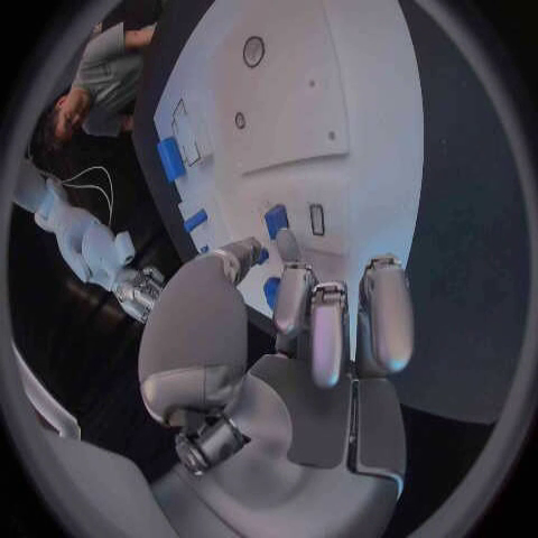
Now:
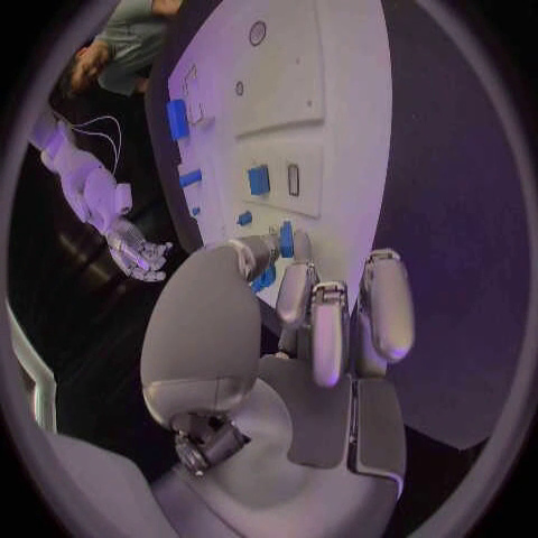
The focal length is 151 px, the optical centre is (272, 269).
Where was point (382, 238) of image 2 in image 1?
[410, 266]
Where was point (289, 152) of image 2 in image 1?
[310, 191]
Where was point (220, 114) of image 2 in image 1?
[219, 151]
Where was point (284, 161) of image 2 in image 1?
[304, 201]
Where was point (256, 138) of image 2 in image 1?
[267, 175]
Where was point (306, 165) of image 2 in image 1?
[331, 204]
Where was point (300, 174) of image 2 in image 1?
[325, 213]
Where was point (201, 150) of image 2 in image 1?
[202, 190]
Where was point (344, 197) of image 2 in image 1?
[374, 233]
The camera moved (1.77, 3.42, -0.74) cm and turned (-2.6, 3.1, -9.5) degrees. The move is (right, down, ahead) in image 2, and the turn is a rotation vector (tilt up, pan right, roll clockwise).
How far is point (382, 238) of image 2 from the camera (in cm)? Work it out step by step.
Match in image 1: (410, 266)
Lens distortion: too large to triangulate
Depth by eye ≈ 10.7 cm
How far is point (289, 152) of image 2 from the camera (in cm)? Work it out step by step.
Match in image 1: (310, 191)
Lens distortion: too large to triangulate
Depth by eye ≈ 12.2 cm
